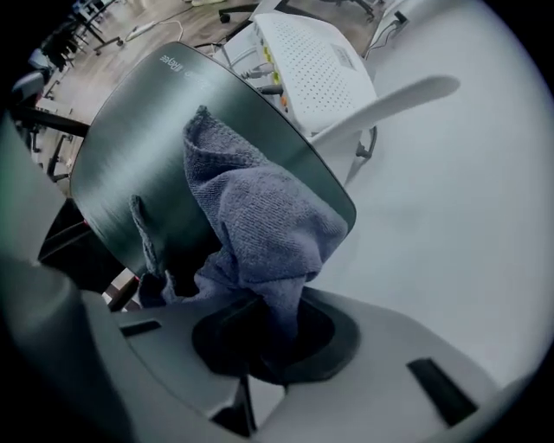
depth at the blue-grey cloth near (260,217) ... 8.1 centimetres.
d(the blue-grey cloth near (260,217), the point at (215,144)) ... 6.0 centimetres.
camera depth of the point at (282,322) ... 8.1 centimetres.
range to the point at (293,260) ... 8.4 centimetres.
the point at (314,182) depth value ... 9.3 centimetres.
